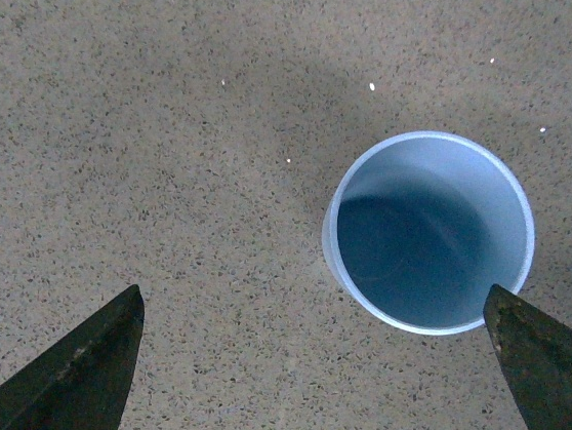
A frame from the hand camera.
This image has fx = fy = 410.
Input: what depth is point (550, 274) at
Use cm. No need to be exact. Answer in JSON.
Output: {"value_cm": 26}
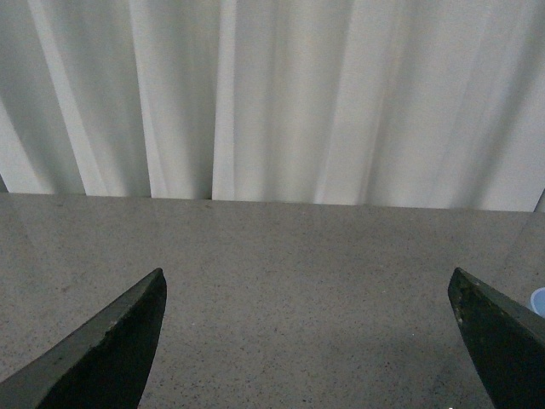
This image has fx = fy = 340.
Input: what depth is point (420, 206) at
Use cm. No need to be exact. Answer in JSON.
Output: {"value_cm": 68}
